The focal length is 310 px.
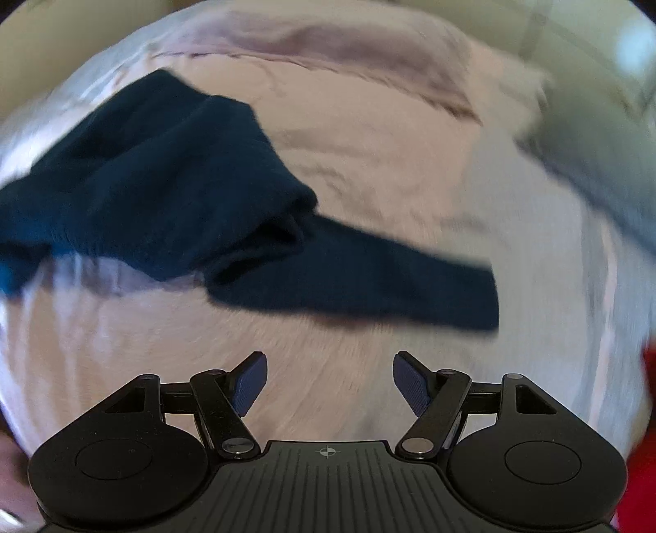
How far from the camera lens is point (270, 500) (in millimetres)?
41

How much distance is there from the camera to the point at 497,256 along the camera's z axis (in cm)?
29.3

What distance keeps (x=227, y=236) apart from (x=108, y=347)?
0.493 feet

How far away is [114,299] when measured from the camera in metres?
0.236

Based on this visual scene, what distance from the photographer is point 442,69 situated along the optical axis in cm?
45.6

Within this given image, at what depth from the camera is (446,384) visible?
0.082 metres

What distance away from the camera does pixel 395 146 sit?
1.230ft

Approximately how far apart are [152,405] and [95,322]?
237 mm

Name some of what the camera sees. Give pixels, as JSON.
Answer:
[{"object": "red garment", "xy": [641, 480]}]

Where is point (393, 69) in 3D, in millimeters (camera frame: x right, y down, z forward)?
(117, -398, 458)

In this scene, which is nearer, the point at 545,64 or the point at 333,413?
the point at 333,413

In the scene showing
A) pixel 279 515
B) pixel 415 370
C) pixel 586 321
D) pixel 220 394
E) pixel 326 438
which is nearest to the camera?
pixel 279 515

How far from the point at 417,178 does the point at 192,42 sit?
632 millimetres

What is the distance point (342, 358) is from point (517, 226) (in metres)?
0.271

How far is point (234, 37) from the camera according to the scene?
478 mm

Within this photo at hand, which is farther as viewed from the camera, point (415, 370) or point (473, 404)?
point (415, 370)

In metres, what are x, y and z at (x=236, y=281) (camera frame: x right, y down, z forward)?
(-0.081, 0.000, 0.252)

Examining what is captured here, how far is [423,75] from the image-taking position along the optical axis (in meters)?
0.447
